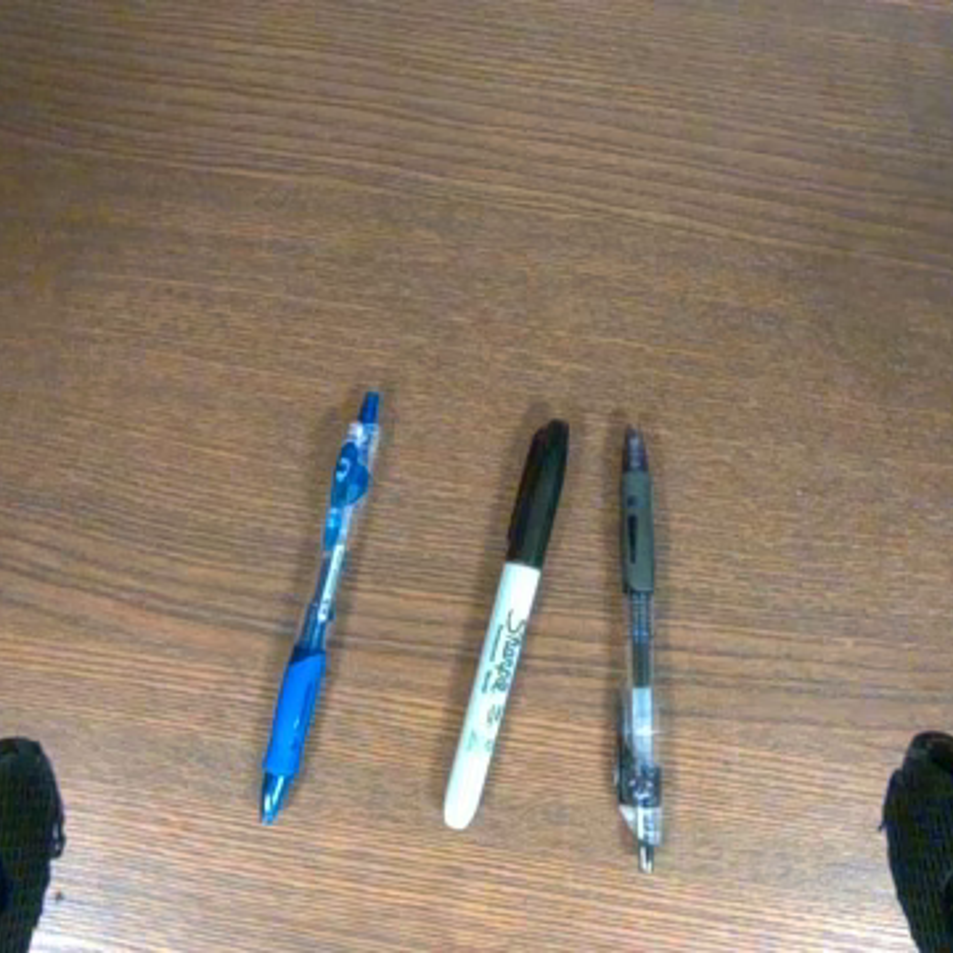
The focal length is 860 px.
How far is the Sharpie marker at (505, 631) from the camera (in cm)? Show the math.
Physical size ≈ 13.5 cm
Opposite edges: (459, 826), (556, 422)
Apparent size = √((556 - 459)² + (826 - 422)²) = 415 px
Depth = focal length × physical size / apparent size = 860 × 13.5 / 415 = 28.0 cm
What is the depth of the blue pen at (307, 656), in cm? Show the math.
Physical size ≈ 14.4 cm
Opposite edges: (267, 822), (373, 393)
Apparent size = √((373 - 267)² + (822 - 393)²) = 442 px
Depth = focal length × physical size / apparent size = 860 × 14.4 / 442 = 28.0 cm
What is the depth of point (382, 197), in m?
0.313
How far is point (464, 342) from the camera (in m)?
0.304
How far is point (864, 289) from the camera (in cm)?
30.7
